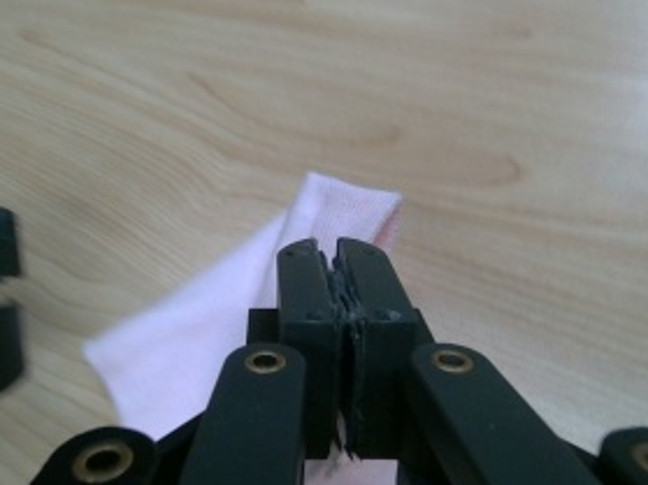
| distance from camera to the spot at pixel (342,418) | 8.1 cm |
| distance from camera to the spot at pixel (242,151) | 18.9 cm |
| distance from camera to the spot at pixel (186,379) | 14.1 cm |
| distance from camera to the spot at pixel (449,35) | 20.2 cm |
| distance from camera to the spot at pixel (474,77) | 18.8 cm |
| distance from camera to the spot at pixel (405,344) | 7.7 cm |
